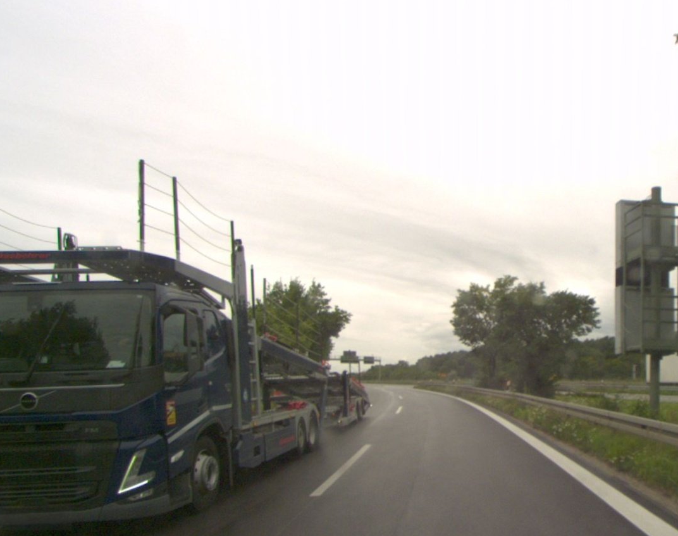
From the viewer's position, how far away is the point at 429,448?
12404mm

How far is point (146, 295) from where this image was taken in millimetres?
7387

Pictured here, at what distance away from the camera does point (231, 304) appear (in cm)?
856

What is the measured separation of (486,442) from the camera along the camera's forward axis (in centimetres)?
1280

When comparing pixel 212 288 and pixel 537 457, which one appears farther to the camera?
pixel 537 457

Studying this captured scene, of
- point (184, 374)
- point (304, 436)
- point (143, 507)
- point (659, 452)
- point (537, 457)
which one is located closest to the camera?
point (143, 507)

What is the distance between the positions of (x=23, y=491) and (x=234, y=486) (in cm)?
381

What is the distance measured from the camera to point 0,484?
6366mm

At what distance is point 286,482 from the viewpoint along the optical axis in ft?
31.4

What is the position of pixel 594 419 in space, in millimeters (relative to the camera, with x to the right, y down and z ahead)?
(5514, 3187, 11365)

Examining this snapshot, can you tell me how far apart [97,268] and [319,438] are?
7.94 meters

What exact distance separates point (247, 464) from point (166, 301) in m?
2.86

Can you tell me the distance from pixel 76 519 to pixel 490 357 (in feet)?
130

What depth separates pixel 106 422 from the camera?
6228 mm

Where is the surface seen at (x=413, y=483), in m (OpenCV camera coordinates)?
(1.14, 3.31, 8.52)

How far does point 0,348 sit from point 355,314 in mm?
58240

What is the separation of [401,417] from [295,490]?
46.6 ft

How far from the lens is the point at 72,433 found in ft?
20.6

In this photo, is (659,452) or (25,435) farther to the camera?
(659,452)

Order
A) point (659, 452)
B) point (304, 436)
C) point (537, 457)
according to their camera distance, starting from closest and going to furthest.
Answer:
point (659, 452)
point (537, 457)
point (304, 436)

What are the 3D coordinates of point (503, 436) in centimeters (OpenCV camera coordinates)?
(412, 417, 1358)

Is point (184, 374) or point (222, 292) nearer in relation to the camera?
point (184, 374)

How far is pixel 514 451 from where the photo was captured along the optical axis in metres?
11.0
